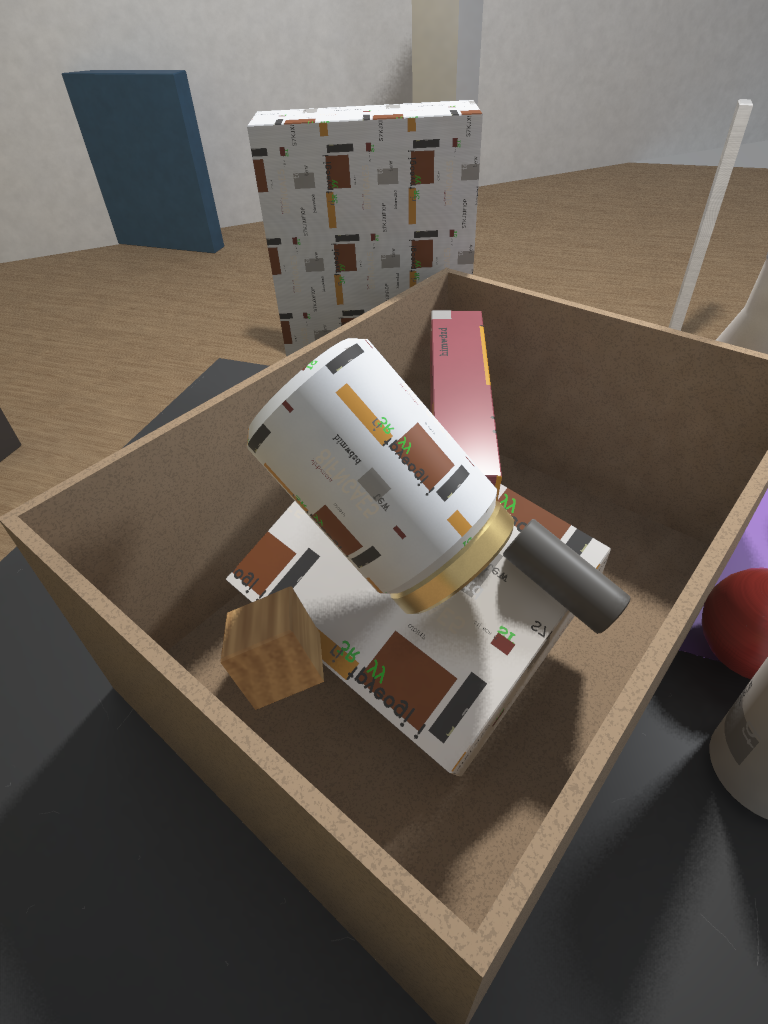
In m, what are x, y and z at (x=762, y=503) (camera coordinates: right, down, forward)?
(0.341, -0.008, 0.537)

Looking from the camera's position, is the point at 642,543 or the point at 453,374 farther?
the point at 642,543

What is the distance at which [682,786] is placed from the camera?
1.192ft

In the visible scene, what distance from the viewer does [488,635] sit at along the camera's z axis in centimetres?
34.5

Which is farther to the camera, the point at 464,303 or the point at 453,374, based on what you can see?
the point at 464,303

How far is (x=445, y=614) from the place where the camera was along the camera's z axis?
35.6 centimetres

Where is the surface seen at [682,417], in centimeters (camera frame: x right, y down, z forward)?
(22.7, -7.2, 45.3)

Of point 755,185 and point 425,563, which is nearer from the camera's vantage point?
point 425,563

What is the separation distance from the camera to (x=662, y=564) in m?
0.487

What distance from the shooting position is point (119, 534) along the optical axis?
367 millimetres

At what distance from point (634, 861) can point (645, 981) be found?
5.5 cm

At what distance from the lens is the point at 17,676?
17.30 inches

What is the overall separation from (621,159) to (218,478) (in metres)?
4.713

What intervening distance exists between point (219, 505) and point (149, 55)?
3462mm

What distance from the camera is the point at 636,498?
0.522 m

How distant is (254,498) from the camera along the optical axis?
449 millimetres

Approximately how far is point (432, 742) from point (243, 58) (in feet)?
12.134
